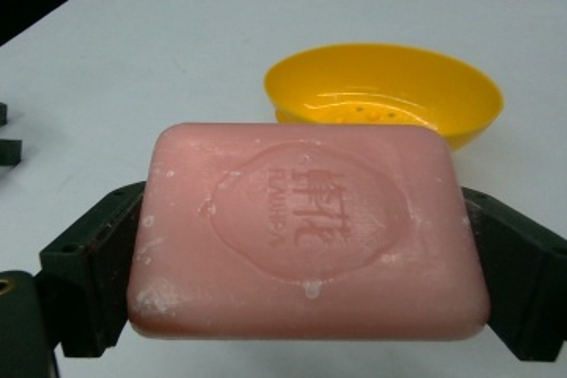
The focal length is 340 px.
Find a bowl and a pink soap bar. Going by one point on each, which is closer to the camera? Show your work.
Bowl: at (358, 82), depth ≈ 21.8 cm
Pink soap bar: at (306, 243), depth ≈ 7.0 cm
Compare the depths: 7.0 < 21.8
Closer to the camera: pink soap bar
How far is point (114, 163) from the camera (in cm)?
27.9
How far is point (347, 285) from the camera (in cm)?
6.6
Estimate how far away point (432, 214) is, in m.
0.074
